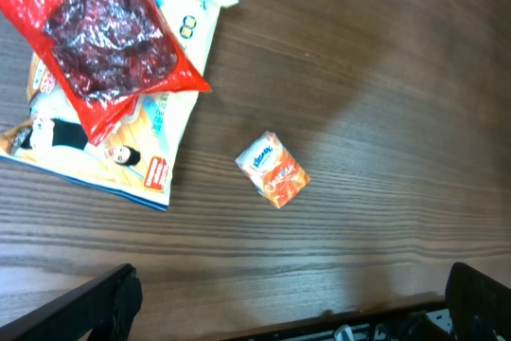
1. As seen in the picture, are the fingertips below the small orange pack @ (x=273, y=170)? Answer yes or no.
yes
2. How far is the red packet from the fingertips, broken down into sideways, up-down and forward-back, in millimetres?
134 millimetres to the left; 49 millimetres up; 168 millimetres forward
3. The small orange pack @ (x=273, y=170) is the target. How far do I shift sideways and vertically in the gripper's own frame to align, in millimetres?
19 millimetres to the left; 72 millimetres down
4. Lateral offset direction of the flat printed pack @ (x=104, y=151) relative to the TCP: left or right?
left
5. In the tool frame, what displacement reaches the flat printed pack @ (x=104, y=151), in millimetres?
149 millimetres to the left; 20 millimetres down; 155 millimetres forward
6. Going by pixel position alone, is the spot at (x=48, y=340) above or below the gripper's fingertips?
below
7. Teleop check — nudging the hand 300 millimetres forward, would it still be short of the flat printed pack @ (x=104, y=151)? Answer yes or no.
no
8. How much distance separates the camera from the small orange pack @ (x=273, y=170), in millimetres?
331 millimetres
